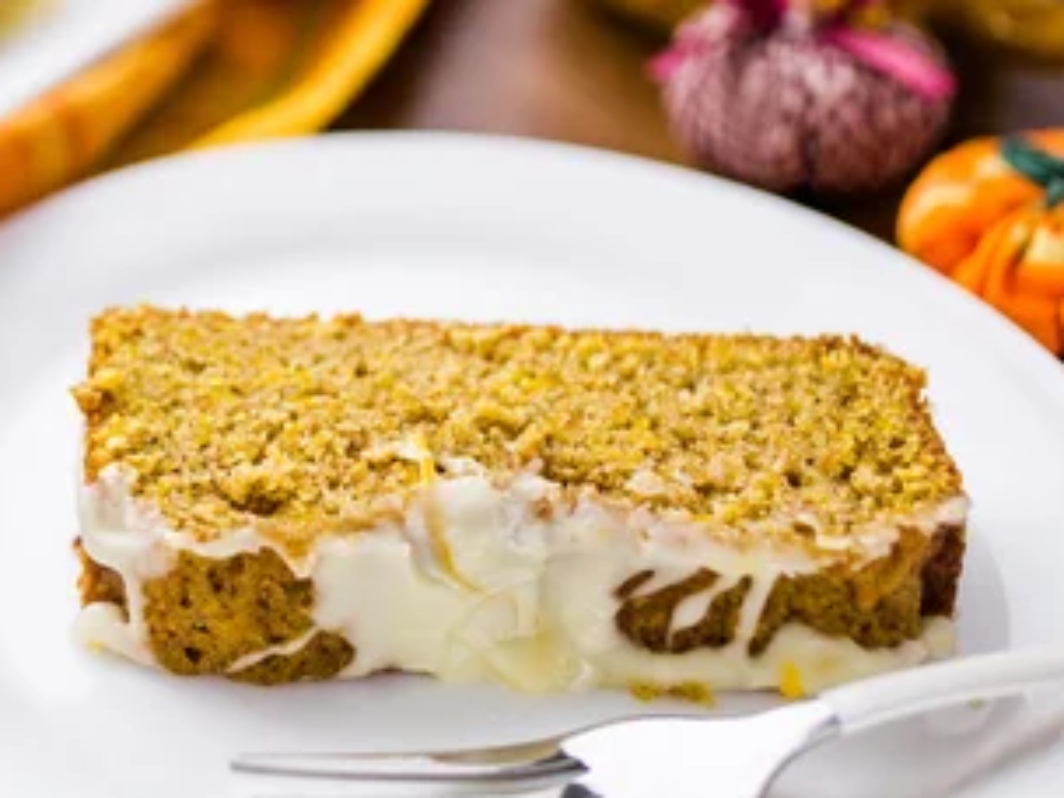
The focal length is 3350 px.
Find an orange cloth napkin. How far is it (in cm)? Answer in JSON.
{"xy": [47, 152], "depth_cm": 48.1}
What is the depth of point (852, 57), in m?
0.48
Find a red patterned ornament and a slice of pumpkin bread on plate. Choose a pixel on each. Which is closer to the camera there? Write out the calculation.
Red patterned ornament: pixel (806, 78), depth ≈ 48.2 cm
Slice of pumpkin bread on plate: pixel (509, 505), depth ≈ 40.0 cm
Compare the depths: 40.0 < 48.2
Closer to the camera: slice of pumpkin bread on plate
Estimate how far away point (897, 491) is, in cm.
40.1
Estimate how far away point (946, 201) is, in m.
0.47
